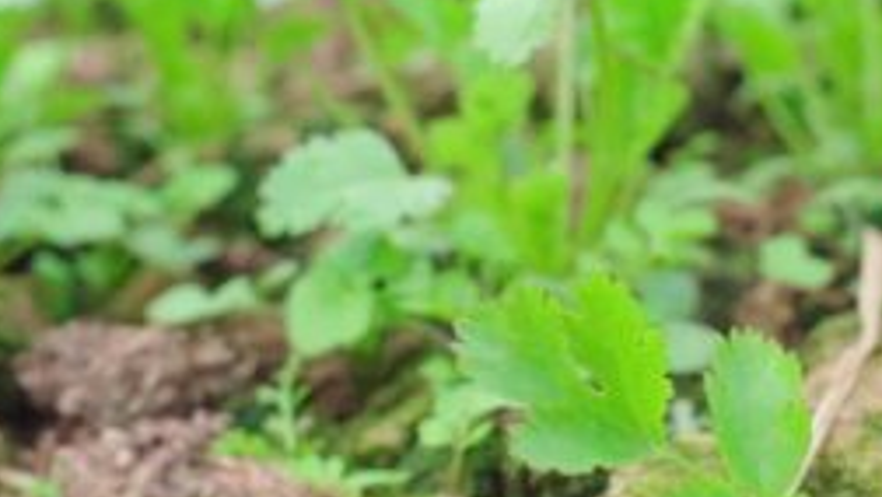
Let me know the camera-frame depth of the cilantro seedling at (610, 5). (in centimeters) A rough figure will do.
Close to 38 cm.

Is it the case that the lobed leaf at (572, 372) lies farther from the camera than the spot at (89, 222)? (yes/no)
no

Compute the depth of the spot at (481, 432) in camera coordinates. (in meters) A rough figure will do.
Close to 0.35 m.

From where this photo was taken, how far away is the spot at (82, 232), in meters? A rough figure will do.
Approximately 0.39 m.

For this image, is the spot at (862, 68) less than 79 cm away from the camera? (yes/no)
yes

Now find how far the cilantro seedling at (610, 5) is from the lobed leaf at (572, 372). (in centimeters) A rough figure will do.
Approximately 8 cm.

